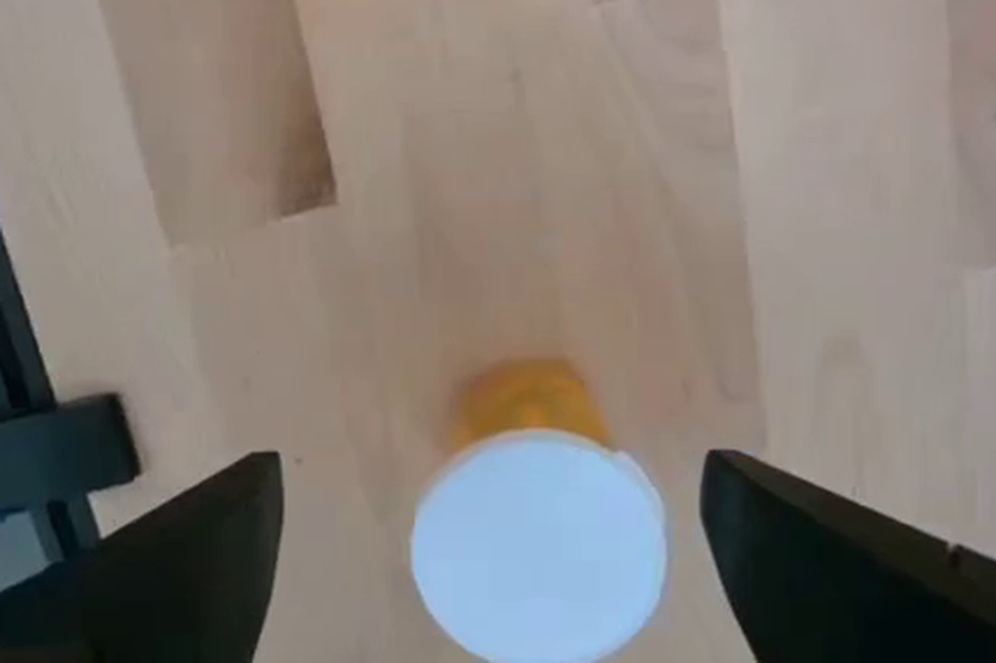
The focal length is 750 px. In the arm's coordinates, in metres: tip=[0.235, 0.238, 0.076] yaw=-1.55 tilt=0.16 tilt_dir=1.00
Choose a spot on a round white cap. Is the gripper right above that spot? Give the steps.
Round white cap: at (540, 520)
Going straight down, the gripper lands at: (504, 334)
Offset right in the picture ~ 0.009 m
Offset up in the picture ~ -0.017 m
Picture right, in the arm's axes = (cos(yaw), sin(yaw)) = (cos(-1.55), sin(-1.55)) = (0.021, -1.000)
Picture up, in the arm's axes = (-sin(yaw), cos(yaw)) = (1.000, 0.021)
Move = offset right * picture right + offset up * picture up = 0.009 * (0.021, -1.000) + (-0.017) * (1.000, 0.021) = (-0.017, -0.009) m
Goal = tip + move = (0.235, 0.238) + (-0.017, -0.009) = (0.218, 0.229) m
Distance to move = sqrt((-0.017)**2 + (-0.009)**2) = 0.019 m
Lined up (within 0.02 m)? 0.019 < 0.02, so yes
